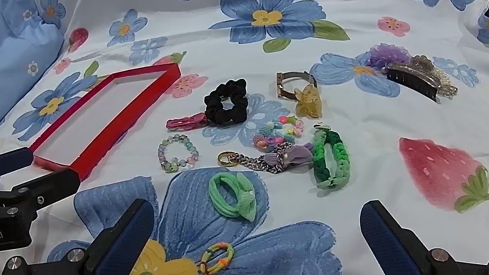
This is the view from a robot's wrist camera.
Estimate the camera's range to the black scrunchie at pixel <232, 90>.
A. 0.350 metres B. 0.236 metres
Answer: A.
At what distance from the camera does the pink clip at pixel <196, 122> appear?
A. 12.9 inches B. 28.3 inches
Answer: A.
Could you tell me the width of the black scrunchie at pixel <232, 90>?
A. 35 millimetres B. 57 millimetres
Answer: B.
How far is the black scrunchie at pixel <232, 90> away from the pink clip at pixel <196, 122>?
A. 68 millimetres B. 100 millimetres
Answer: A.
